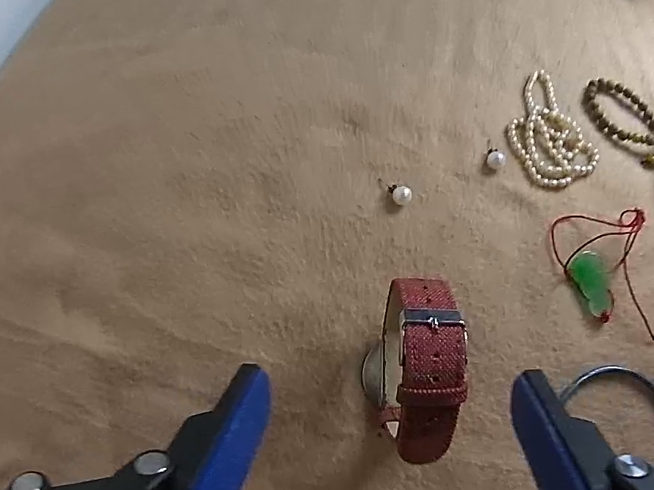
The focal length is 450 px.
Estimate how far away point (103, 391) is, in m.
0.158
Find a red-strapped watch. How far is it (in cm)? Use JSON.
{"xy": [414, 377], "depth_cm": 12.5}
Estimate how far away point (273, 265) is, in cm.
18.5
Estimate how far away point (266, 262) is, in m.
0.185
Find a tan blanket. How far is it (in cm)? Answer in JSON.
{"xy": [156, 207], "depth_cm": 19.0}
